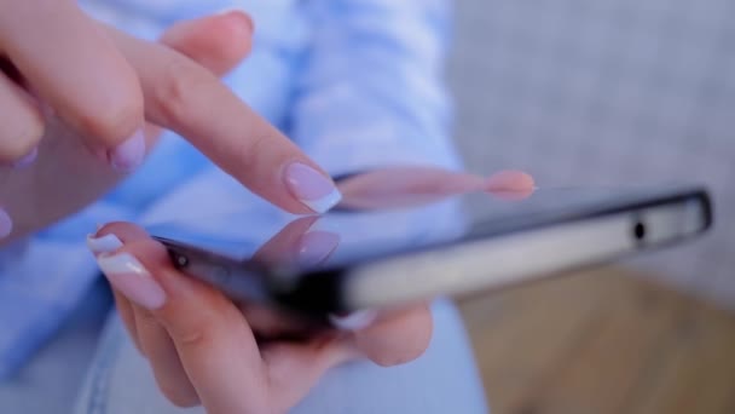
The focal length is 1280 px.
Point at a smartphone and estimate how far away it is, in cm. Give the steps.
Position in the image: (424, 243)
Edges: (178, 263), (710, 219)
Size in the image = √((710 − 178)² + (263 − 219)²) = 534 px
Real size ≈ 11.5 cm
Distance = focal length × real size ÷ size in the image = 1280 × 11.5 ÷ 534 = 27.6 cm
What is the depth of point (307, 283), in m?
0.241
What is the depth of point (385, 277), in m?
0.243
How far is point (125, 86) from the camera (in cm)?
29.8
